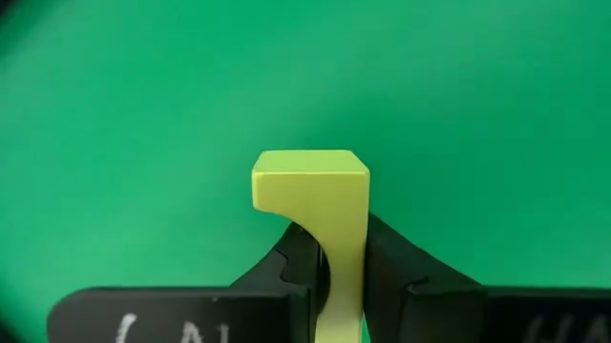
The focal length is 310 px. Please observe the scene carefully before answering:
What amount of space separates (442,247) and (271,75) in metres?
0.11

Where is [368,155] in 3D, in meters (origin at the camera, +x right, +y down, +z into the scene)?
(0.028, -0.008, 0.140)

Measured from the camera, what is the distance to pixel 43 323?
0.551 ft

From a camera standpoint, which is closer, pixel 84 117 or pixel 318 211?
pixel 318 211

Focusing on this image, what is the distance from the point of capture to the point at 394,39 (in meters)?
0.13

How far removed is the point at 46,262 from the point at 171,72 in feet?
0.40

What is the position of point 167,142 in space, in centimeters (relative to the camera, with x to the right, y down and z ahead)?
(-6.8, -1.6, 15.0)

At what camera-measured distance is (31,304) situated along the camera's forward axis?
16.8cm

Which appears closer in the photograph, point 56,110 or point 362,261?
point 362,261

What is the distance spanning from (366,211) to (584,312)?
0.158ft

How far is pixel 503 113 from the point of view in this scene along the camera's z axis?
0.13m

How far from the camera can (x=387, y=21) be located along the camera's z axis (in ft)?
0.44

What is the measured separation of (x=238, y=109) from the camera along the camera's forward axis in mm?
144

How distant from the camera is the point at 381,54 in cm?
13.5

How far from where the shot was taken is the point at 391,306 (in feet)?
0.22

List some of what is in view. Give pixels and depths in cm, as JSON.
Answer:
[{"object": "yellow arch-shaped block", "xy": [312, 186], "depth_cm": 7.6}]

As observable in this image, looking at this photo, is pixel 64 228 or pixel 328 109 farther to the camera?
pixel 64 228

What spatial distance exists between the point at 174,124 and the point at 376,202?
4.05 inches
